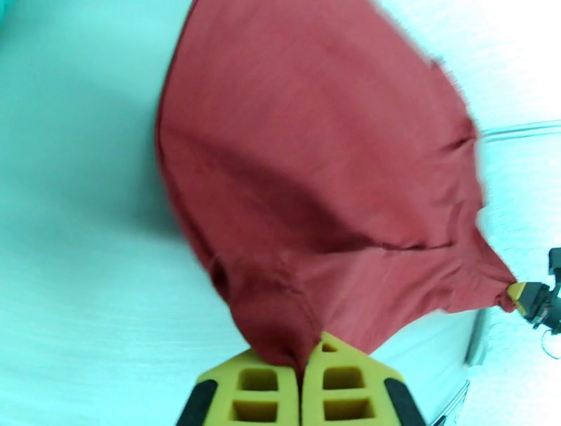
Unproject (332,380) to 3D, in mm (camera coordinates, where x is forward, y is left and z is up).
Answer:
(69, -12, -46)

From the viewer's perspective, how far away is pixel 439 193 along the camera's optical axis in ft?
1.179

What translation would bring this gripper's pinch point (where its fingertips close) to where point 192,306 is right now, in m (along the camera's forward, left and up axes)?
(0.061, 0.056, -0.005)

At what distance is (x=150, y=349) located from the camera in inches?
5.18

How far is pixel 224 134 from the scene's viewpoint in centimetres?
16.7

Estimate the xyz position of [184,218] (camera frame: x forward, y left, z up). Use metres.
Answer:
(0.143, 0.053, -0.005)

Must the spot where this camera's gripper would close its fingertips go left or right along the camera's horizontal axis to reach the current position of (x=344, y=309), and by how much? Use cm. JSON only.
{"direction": "right", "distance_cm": 4.2}

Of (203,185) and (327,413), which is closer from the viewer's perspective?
(327,413)

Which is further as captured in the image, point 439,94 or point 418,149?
point 439,94

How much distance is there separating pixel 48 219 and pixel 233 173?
111mm

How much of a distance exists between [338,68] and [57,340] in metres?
0.286

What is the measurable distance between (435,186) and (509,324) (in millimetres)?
599

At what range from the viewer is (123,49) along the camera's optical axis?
12.6 cm

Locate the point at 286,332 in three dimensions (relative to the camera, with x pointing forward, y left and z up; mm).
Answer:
(74, 1, -33)

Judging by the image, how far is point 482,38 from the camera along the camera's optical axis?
0.342 meters

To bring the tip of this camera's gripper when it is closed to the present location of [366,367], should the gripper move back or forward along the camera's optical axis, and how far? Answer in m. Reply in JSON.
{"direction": "back", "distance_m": 0.025}

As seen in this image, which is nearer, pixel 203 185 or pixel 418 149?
pixel 203 185

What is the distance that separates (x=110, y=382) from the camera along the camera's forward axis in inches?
4.42

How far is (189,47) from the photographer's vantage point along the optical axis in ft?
0.500

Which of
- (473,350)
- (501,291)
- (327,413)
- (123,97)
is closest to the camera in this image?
(327,413)

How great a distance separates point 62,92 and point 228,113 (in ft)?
0.339

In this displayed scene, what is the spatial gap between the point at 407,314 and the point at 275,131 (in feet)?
0.784

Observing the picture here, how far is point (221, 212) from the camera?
15.6 cm

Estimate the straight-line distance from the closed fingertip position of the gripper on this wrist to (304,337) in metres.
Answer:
0.023

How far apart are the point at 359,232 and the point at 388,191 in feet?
0.214

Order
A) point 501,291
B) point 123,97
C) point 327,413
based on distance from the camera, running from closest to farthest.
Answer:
point 327,413 < point 123,97 < point 501,291

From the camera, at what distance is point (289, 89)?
0.653ft
